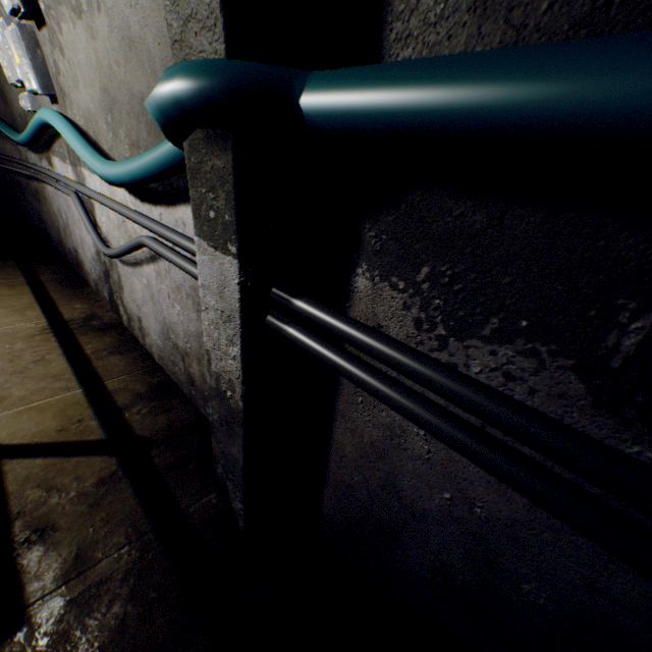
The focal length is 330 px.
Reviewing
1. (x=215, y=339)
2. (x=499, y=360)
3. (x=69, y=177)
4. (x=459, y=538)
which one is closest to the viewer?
(x=499, y=360)

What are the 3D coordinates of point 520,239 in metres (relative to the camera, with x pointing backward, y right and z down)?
(-0.60, 0.36, -0.16)

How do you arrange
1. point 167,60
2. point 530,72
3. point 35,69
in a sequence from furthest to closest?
point 35,69, point 167,60, point 530,72

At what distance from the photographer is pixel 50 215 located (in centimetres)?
420

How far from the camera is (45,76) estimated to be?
245cm

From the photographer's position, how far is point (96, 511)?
4.87 feet

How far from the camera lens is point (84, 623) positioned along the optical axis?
1139 mm

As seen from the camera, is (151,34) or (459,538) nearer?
(459,538)

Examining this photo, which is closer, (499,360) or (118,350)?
(499,360)

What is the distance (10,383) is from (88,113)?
6.09ft

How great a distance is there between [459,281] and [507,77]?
36cm

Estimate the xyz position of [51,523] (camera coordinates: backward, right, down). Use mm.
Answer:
(-1421, -1197, 859)

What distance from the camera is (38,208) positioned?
451cm

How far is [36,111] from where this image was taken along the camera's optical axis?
3.03 m

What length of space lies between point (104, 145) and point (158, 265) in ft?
2.93

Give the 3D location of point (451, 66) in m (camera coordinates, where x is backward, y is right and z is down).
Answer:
(-0.48, 0.19, -0.38)

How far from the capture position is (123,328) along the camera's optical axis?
296 cm

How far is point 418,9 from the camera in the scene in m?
0.60

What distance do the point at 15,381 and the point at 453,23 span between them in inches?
116

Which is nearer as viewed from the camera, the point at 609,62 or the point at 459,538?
the point at 609,62

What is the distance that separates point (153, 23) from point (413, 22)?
1183mm

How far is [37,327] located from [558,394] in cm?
367

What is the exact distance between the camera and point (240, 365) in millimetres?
1074
